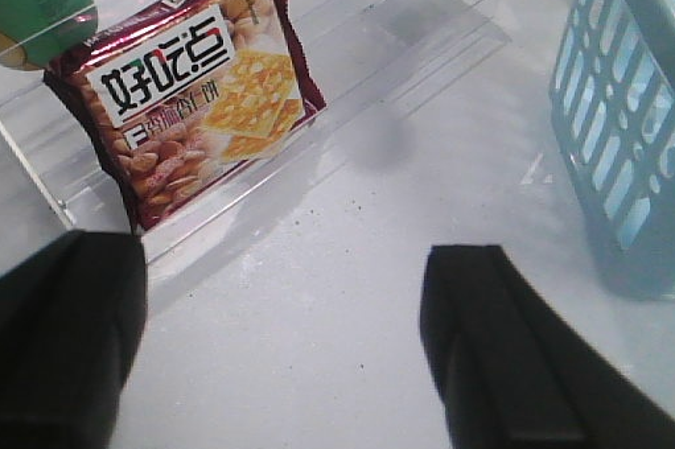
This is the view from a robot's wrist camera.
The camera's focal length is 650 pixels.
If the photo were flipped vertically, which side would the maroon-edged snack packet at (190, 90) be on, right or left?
left

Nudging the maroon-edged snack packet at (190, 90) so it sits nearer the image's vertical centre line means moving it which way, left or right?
right

